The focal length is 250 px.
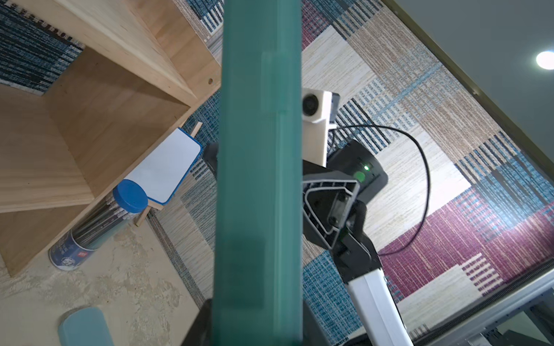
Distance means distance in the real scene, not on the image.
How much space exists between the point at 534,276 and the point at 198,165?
0.91m

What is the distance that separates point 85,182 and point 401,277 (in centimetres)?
75.0

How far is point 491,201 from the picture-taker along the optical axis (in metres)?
0.65

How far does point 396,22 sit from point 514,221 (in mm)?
554

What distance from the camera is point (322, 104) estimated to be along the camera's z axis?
0.853 feet

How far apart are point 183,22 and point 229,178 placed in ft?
1.16

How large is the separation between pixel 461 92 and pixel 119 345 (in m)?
0.95

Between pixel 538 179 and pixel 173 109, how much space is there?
820 mm

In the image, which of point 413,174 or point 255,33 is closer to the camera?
point 255,33

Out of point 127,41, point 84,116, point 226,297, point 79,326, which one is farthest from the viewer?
point 79,326

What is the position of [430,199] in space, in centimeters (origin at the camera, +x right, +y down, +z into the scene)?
(39.8, 6.3, 67.8)

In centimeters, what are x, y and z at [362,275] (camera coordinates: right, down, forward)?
(11.5, 13.1, 34.8)

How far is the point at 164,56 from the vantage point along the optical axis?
0.32 m

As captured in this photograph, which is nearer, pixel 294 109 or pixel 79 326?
pixel 294 109

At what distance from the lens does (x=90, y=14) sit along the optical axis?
17.7 centimetres

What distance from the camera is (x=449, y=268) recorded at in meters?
0.67

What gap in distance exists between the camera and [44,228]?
0.37 metres

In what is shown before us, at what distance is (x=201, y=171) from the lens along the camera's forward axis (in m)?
0.81

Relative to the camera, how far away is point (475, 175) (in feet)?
2.16

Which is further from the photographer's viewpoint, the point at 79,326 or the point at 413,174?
the point at 413,174

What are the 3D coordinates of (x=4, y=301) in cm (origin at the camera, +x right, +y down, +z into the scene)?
(-43.0, 19.0, 35.3)

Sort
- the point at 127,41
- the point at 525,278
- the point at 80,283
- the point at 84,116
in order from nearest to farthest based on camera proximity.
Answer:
the point at 127,41 < the point at 84,116 < the point at 80,283 < the point at 525,278

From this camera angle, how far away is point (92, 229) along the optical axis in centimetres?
43.2
